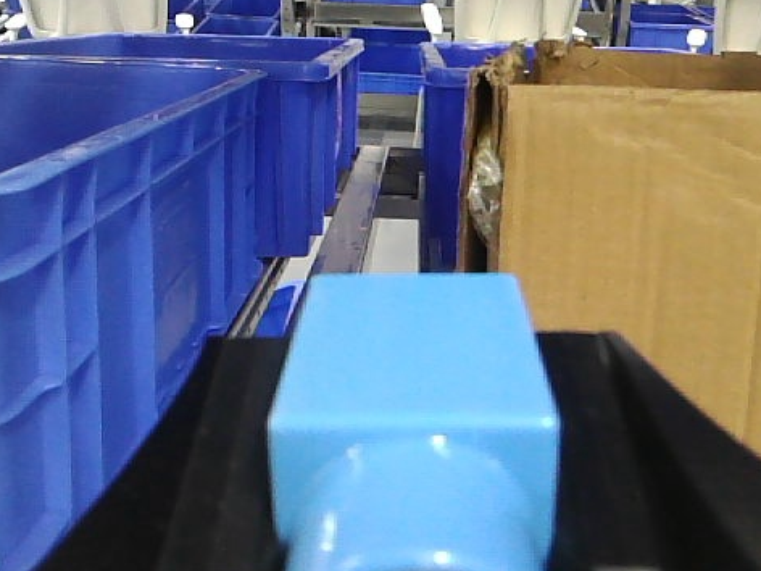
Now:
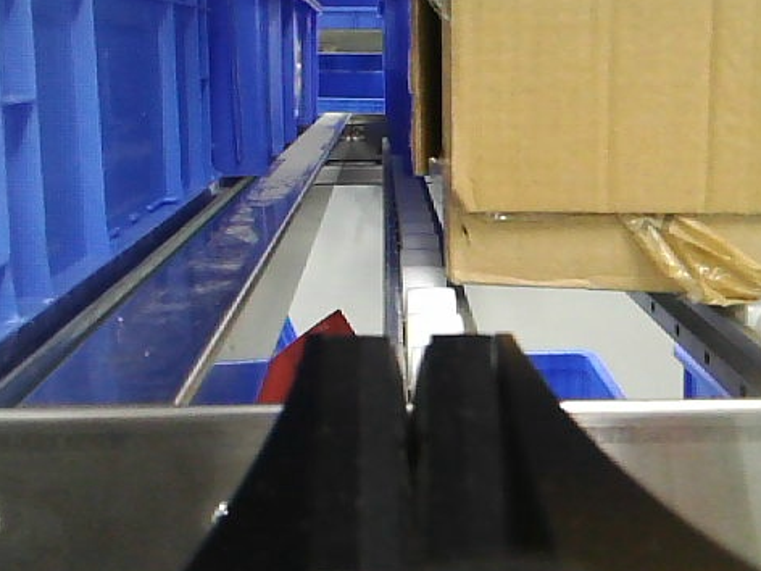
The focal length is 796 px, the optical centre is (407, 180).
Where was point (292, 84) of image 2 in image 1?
[334, 148]
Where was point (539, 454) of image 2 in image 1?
on the gripper
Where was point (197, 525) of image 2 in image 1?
out of view
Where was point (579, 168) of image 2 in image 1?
hidden
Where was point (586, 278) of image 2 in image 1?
hidden
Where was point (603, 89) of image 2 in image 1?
[647, 335]
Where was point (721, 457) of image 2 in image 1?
out of view
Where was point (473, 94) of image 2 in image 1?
hidden
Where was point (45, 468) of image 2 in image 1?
out of view
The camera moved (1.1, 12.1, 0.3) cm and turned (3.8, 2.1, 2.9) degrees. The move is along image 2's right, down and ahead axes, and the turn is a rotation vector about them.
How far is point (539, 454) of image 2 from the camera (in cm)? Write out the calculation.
Match in image 1: it moves with the camera, so can't triangulate
Estimated depth ≈ 8.4 cm
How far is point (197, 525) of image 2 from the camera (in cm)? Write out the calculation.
Match in image 1: out of view, so can't triangulate
Estimated depth ≈ 19.7 cm
